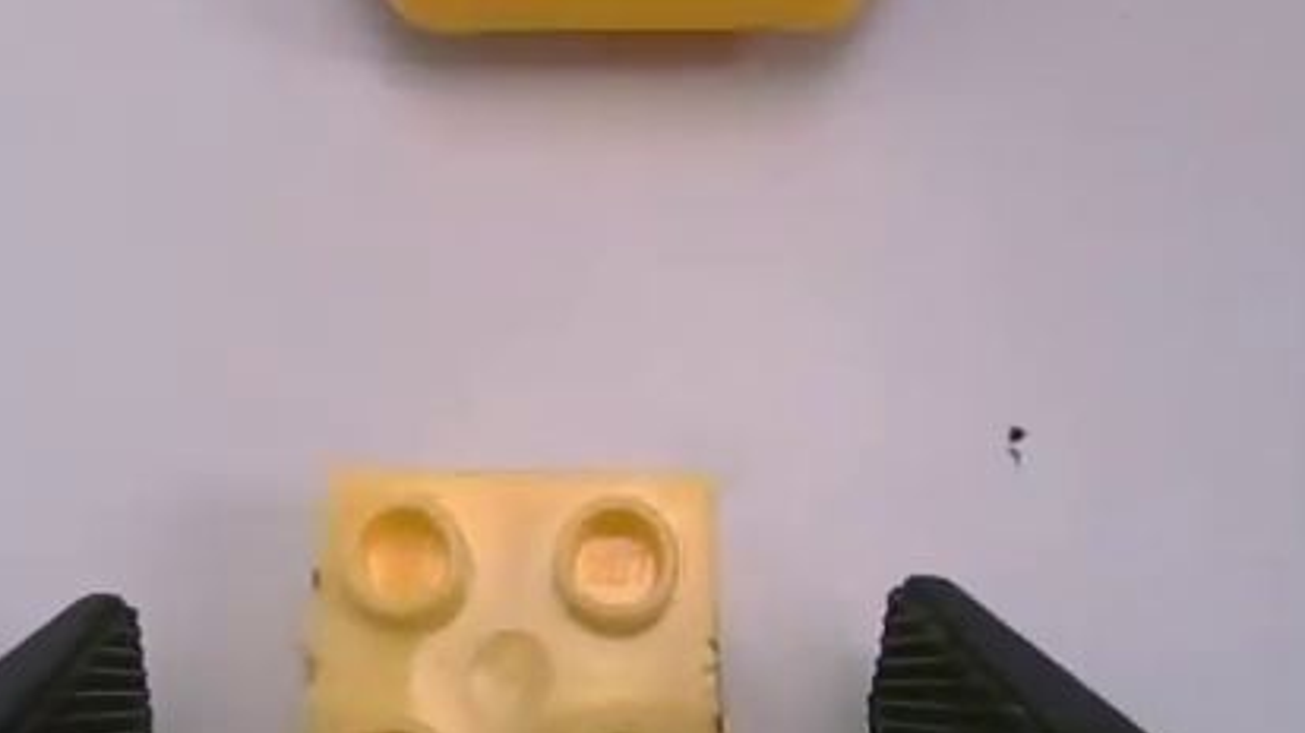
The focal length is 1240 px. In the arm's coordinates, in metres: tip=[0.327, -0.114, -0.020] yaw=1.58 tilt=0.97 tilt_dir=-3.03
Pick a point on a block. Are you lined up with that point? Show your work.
Block: at (513, 699)
Spot straight below the gripper: (513, 655)
Offset right in the picture ~ 0.000 m
Offset up in the picture ~ -0.003 m
Picture right, in the arm's axes = (cos(yaw), sin(yaw)) = (cos(1.58), sin(1.58)) = (-0.009, 1.000)
Picture up, in the arm's axes = (-sin(yaw), cos(yaw)) = (-1.000, -0.009)
Move = offset right * picture right + offset up * picture up = 0.000 * (-0.009, 1.000) + (-0.003) * (-1.000, -0.009) = (0.003, 0.000) m
Target = tip + move = (0.327, -0.114) + (0.003, 0.000) = (0.330, -0.114) m
Length of the move = sqrt(0.003**2 + 0.000**2) = 0.003 m
Lined up (within 0.02 m)? 0.003 < 0.02, so yes
